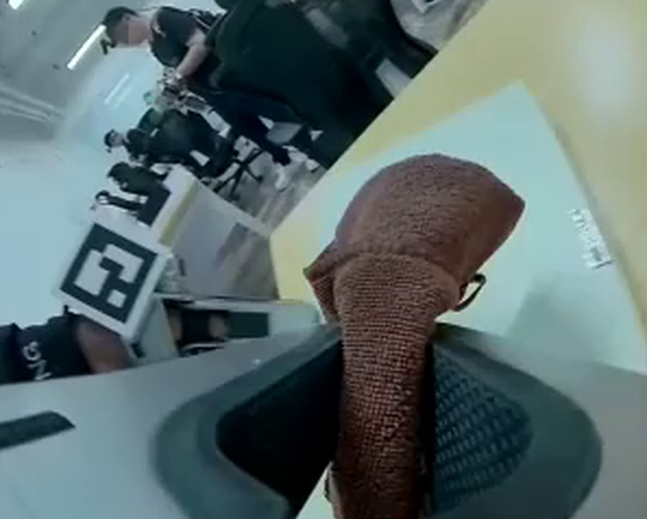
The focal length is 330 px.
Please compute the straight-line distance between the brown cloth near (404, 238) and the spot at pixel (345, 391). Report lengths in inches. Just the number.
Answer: 1.9
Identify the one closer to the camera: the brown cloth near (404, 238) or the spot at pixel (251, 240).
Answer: brown cloth near (404, 238)
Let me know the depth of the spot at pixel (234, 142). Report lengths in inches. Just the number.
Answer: 113.5
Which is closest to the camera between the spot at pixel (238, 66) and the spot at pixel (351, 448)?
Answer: spot at pixel (351, 448)
